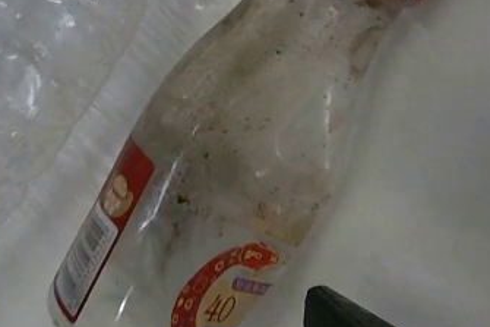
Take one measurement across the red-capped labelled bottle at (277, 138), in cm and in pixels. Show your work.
Actual span ≈ 5.8 cm
Edges: (171, 71), (341, 179)
Span in the image = √((341 − 171)² + (179 − 71)²) = 201 px
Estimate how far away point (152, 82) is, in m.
0.195
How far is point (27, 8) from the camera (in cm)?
20.4
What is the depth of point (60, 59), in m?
0.205
